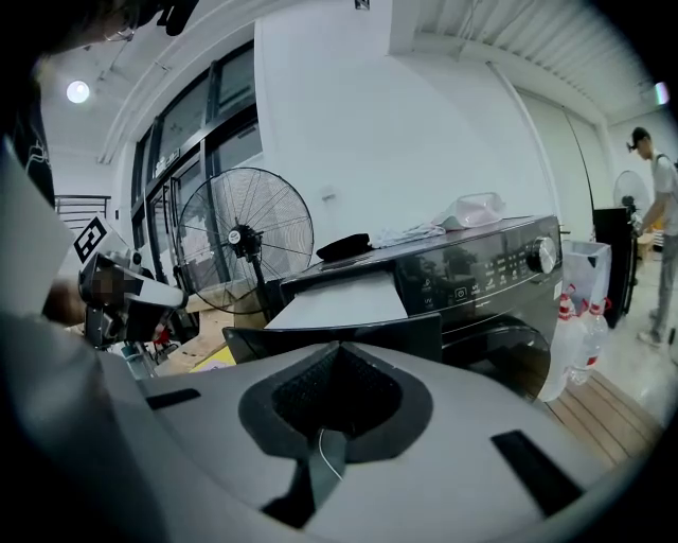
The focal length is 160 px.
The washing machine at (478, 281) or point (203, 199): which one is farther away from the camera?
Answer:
point (203, 199)
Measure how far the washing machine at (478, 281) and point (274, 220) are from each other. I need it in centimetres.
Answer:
95.1 cm
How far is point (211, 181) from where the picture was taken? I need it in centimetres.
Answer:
139.8 cm
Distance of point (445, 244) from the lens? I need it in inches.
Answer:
8.2 in
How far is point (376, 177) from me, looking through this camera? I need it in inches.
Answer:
36.1 in
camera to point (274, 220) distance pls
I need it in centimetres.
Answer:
87.8 cm
